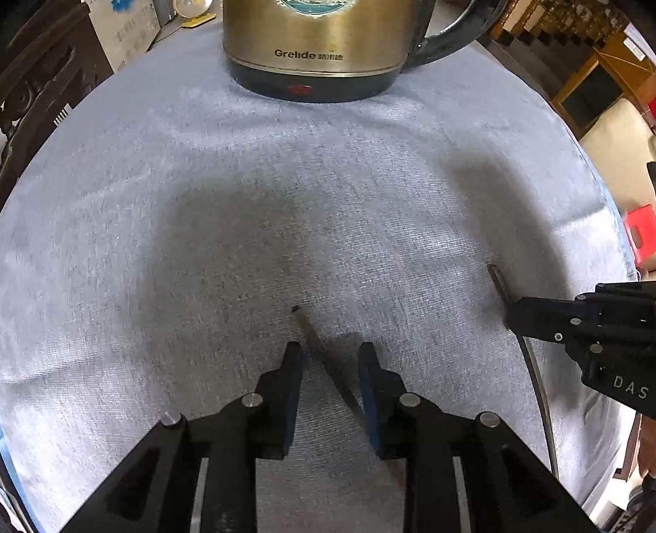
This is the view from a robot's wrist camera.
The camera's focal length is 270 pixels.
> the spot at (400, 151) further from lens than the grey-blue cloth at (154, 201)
Yes.
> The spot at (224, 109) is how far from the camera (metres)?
Around 0.164 m.
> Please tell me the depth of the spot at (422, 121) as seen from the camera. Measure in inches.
7.1 in.
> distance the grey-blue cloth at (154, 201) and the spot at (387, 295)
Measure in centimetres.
Best guess: 15.0 cm.
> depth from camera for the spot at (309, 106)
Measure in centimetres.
17.1 cm from the camera.
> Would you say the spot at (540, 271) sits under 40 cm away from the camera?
Yes.
